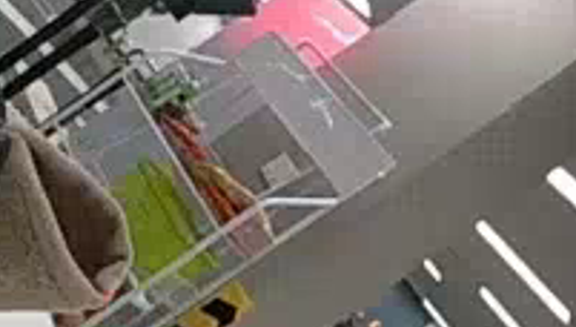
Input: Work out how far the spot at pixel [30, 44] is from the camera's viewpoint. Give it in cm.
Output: Close to 218.5 cm.
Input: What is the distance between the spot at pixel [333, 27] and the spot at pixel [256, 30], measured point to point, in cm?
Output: Straight line: 37.1 cm.
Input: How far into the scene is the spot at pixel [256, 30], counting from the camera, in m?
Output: Around 2.996 m.
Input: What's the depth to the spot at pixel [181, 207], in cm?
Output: The depth is 179.3 cm.
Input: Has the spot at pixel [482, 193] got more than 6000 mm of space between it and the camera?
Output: no
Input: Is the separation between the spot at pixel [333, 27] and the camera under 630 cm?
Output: yes
